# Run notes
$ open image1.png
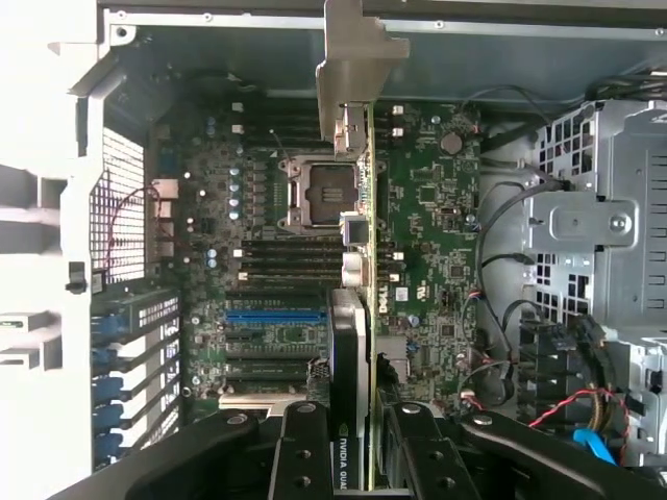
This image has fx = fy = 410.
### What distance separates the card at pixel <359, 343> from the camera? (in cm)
~13.1 centimeters

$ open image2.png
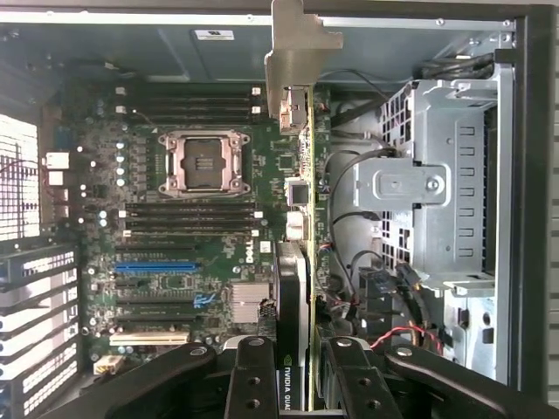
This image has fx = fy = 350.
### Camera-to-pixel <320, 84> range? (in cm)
~38.7 centimeters

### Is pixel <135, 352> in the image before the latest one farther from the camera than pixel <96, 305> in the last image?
no

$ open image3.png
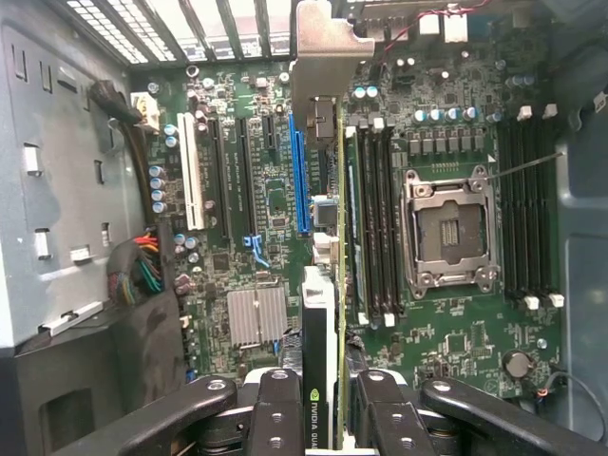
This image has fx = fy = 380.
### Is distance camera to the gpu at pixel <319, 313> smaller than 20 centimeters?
yes

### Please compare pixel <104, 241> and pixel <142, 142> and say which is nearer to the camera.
pixel <104, 241>

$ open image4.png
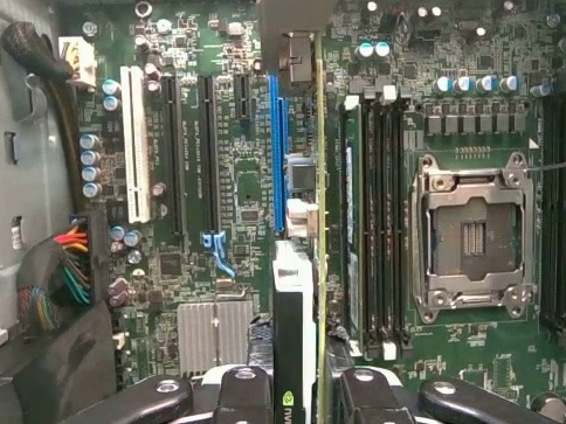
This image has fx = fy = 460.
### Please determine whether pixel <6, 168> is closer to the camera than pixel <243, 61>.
yes

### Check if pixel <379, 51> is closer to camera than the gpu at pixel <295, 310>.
no

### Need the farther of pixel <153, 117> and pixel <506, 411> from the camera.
pixel <153, 117>

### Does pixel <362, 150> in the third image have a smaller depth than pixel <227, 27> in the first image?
no

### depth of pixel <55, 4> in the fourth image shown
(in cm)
~24.5 centimeters

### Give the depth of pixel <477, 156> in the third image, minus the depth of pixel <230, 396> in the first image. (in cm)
-9.3 centimeters

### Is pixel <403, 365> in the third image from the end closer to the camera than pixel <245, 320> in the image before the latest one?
yes

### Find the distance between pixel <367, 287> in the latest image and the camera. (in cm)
~27.7 centimeters

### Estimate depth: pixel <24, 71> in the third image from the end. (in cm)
~29.0 centimeters

